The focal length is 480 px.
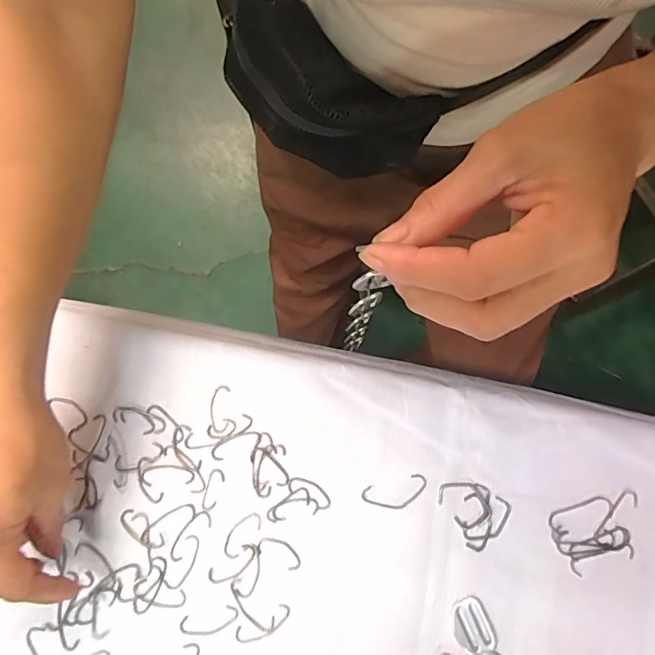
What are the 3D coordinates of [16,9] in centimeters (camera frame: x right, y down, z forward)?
(-14.8, -15.1, 22.3)

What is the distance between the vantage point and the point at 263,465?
348 mm

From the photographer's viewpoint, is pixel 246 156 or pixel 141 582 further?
pixel 246 156

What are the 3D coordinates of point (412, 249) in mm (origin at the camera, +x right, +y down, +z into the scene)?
(31, -29, 176)

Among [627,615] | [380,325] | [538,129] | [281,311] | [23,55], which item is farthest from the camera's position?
[380,325]

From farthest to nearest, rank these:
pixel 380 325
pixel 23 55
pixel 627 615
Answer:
pixel 380 325, pixel 627 615, pixel 23 55

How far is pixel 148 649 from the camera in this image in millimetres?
328

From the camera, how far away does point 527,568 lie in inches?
13.27

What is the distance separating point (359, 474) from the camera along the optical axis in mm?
346

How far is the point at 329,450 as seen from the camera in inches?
13.76

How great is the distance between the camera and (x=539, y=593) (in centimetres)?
33.5

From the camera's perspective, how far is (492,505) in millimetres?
341

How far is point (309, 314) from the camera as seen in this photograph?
865mm

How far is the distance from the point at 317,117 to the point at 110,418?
0.265 m

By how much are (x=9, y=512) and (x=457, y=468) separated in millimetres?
274

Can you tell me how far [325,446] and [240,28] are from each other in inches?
12.15

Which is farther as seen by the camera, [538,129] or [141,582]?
[141,582]

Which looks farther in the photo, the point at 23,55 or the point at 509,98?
the point at 509,98

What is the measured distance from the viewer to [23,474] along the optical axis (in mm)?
260

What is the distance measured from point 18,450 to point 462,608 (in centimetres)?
29.1

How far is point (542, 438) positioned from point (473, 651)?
147 millimetres

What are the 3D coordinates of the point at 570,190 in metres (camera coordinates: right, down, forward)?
(0.083, -0.047, 0.165)
